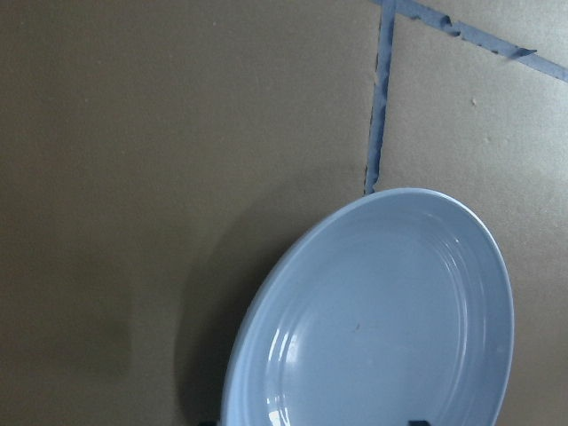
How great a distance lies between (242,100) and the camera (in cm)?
18.9

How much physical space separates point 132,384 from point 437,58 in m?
0.24

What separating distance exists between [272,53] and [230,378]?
145 mm

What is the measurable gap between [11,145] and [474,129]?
255mm

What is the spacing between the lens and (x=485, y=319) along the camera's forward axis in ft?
0.89

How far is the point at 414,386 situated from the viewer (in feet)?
0.84

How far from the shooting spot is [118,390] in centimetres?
17.2

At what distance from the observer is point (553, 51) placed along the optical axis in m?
0.31

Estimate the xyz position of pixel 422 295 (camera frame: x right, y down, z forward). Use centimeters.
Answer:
(8.5, 4.9, 25.3)

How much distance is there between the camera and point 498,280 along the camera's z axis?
10.24 inches

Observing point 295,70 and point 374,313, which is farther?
point 374,313

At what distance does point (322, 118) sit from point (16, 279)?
15.1cm

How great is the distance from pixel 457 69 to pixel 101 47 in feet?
0.67

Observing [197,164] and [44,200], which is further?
[197,164]

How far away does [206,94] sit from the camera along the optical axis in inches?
7.09

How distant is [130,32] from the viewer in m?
0.16

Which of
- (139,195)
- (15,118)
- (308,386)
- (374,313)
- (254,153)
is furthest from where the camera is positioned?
(374,313)

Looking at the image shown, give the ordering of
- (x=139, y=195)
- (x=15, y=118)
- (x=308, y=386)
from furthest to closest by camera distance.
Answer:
(x=308, y=386), (x=139, y=195), (x=15, y=118)

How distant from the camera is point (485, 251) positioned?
0.25 meters

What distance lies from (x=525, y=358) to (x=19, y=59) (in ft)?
1.23

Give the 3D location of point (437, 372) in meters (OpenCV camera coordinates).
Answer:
(0.099, 0.101, 0.266)

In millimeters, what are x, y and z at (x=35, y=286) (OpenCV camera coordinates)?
(-93, 26, 154)

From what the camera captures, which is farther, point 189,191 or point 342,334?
point 342,334
